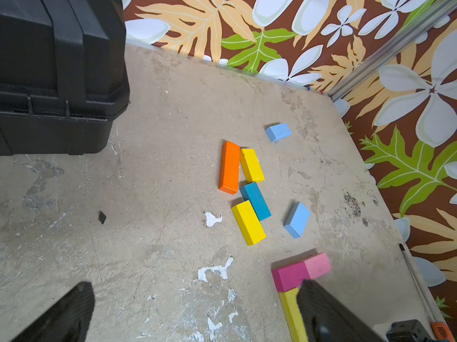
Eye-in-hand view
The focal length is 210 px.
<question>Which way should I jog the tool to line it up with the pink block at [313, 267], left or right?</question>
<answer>right</answer>
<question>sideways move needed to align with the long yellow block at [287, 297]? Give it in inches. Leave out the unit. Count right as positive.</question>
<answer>+5.0</answer>
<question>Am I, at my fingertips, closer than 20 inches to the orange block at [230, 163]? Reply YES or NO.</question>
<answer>YES.</answer>
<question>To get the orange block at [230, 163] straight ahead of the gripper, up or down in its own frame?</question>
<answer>down</answer>
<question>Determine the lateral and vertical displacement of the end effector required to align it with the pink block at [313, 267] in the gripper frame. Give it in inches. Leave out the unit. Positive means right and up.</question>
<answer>(+7.3, -7.9)</answer>
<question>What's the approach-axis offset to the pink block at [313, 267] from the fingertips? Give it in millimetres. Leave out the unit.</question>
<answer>184</answer>
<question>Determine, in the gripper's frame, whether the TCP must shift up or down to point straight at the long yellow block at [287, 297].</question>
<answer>down</answer>
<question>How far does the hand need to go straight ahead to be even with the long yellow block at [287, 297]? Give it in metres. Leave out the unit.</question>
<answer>0.137</answer>
